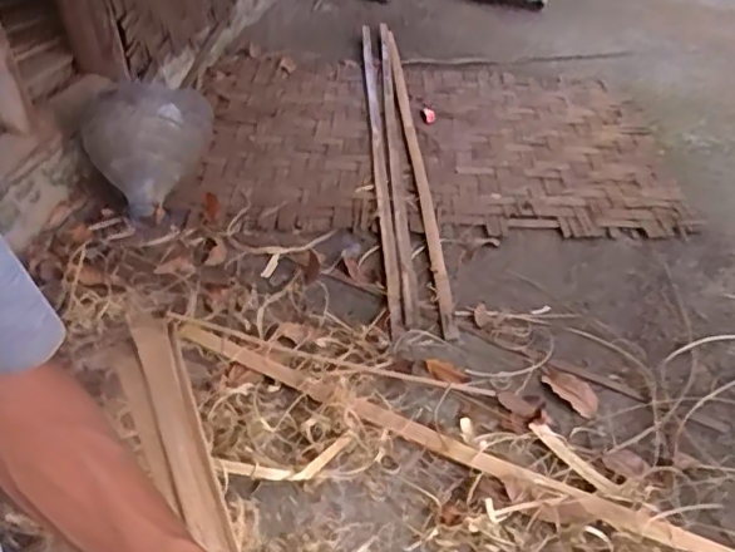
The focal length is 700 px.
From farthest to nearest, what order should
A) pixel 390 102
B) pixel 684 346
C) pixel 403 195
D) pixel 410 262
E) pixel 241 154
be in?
pixel 390 102, pixel 241 154, pixel 403 195, pixel 410 262, pixel 684 346

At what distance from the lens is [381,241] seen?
127.4cm

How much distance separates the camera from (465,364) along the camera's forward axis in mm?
1077

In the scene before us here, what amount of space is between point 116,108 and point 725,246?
3.663 feet

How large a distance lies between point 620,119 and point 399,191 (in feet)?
2.120

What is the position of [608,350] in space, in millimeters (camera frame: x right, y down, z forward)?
(376, 116, 1094)

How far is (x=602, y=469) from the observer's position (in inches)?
35.85

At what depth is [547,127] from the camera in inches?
63.98

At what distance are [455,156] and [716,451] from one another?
80.7 centimetres

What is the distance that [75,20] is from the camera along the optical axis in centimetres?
130.9

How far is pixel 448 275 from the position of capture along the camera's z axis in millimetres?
1233

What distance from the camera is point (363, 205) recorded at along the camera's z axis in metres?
1.351

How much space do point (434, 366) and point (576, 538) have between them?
0.313 metres

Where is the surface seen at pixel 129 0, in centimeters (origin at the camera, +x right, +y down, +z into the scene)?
(-47.7, -55.3, 141.2)

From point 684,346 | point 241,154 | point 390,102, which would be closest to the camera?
point 684,346

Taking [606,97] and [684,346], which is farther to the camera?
[606,97]

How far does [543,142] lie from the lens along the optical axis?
5.228 ft

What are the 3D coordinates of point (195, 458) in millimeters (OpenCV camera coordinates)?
(-135, 143, 550)

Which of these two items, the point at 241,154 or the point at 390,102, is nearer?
the point at 241,154

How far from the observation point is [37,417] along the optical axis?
0.398 meters

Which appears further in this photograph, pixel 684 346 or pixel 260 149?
pixel 260 149

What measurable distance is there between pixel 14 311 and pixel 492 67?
5.472 feet

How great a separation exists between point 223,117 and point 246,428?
89.3cm
